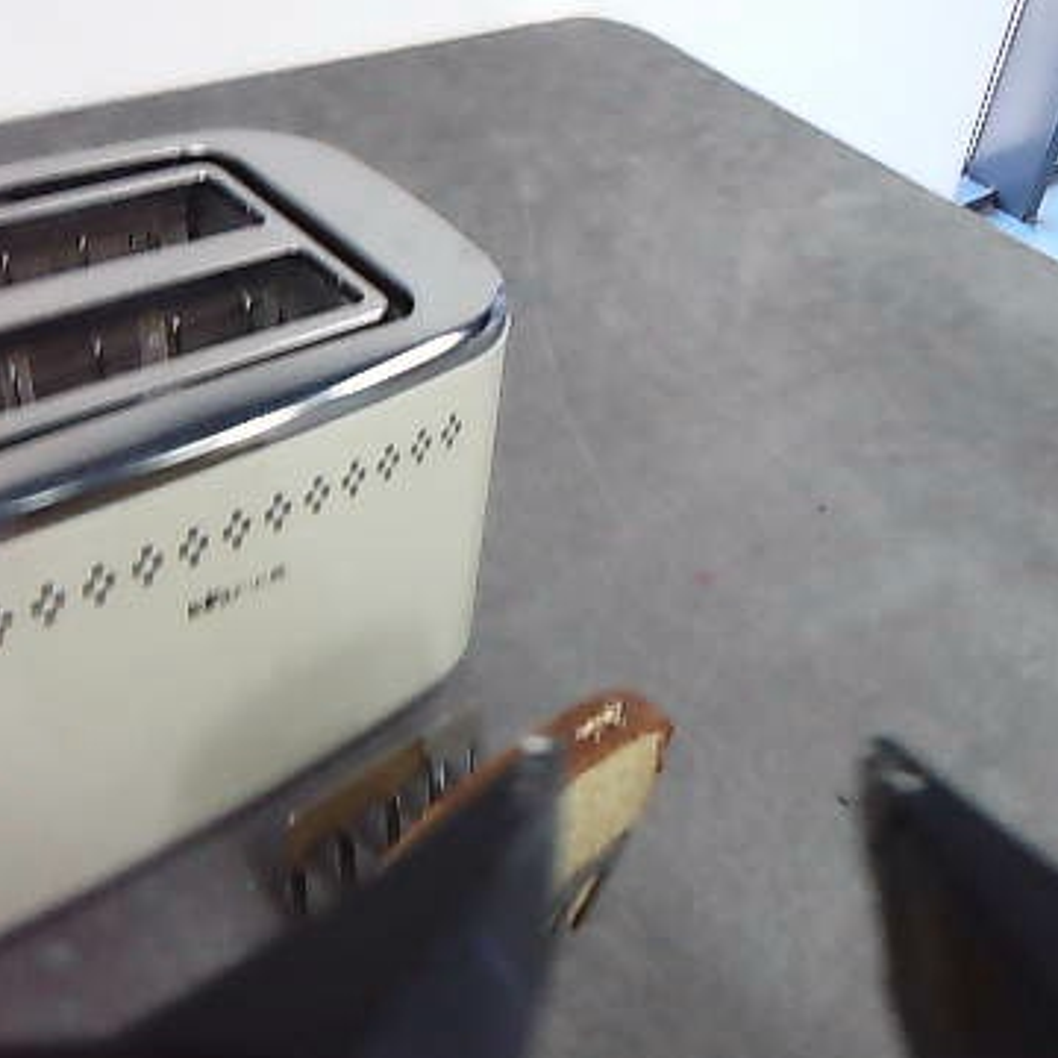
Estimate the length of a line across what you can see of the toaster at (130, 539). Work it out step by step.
Physical size ≈ 23.7 cm
Opposite edges: (130, 145), (130, 862)
Size in the image = 862 - 145 = 717 px
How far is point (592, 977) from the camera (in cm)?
45.7
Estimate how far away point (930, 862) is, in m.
0.104
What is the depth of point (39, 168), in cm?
43.8
